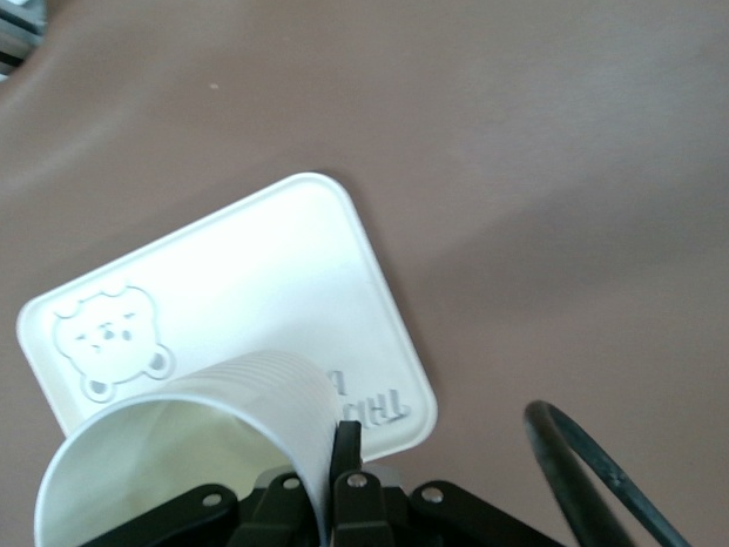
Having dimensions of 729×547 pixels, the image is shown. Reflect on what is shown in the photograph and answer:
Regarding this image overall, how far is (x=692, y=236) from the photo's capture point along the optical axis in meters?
0.31

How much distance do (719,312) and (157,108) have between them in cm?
43.6

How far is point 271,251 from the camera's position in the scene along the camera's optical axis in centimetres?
35.0

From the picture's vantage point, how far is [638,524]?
331mm

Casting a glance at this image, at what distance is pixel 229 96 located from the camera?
0.34 m

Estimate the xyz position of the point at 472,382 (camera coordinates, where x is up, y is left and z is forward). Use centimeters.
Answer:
(-8.2, -8.2, 34.3)

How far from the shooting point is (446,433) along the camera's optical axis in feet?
1.15

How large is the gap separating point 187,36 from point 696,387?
0.45 meters

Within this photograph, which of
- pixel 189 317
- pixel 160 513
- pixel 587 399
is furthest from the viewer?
pixel 189 317

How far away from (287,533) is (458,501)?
0.135ft

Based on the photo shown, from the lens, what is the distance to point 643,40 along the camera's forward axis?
0.30 meters

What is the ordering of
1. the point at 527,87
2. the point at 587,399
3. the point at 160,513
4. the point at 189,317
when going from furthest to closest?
the point at 189,317 → the point at 587,399 → the point at 527,87 → the point at 160,513

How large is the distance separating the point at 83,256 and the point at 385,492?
0.36 m

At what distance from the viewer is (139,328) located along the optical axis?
0.38 meters

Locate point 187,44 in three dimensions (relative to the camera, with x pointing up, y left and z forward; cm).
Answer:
(17.3, 13.4, 34.2)

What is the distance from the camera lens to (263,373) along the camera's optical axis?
0.15 metres

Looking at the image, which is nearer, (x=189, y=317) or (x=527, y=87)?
(x=527, y=87)

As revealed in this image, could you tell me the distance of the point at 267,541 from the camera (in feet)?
0.29

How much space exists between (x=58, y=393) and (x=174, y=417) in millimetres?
307

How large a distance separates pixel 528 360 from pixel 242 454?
22.8 cm

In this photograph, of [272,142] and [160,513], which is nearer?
[160,513]

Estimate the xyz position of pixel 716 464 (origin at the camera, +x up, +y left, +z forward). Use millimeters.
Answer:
(-138, -255, 324)
